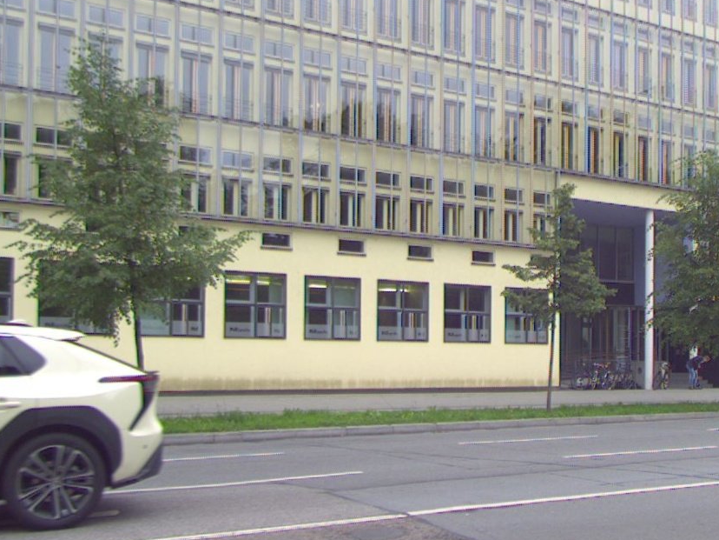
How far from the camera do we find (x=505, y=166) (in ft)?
99.9

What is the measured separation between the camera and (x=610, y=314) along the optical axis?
37732mm

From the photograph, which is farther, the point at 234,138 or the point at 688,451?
the point at 234,138

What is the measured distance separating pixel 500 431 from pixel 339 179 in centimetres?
1417

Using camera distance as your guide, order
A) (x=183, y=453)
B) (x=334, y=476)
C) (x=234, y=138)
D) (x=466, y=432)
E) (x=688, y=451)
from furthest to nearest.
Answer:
(x=234, y=138), (x=466, y=432), (x=688, y=451), (x=334, y=476), (x=183, y=453)

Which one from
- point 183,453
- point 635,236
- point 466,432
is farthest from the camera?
point 635,236

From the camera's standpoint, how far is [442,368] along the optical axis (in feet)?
94.2

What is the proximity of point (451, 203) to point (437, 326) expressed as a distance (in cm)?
402

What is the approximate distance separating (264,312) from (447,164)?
804 cm

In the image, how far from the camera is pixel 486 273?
29773 mm

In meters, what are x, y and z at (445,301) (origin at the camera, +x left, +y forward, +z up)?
(-3.57, 35.14, -1.23)

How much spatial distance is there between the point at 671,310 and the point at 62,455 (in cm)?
1947

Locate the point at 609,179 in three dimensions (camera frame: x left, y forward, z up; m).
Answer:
(-9.63, 32.46, 3.35)

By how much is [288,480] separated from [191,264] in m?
7.68

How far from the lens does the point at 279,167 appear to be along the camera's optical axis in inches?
1053

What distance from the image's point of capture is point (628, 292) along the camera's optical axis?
123 ft

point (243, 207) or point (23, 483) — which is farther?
point (243, 207)

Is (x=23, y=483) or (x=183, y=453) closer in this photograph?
(x=23, y=483)

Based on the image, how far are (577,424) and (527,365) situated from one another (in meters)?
14.2

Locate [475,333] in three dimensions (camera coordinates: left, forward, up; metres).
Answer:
(-4.01, 29.15, -2.10)

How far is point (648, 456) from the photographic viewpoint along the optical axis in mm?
10174

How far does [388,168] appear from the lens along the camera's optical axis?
28.6 meters

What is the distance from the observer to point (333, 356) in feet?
88.9
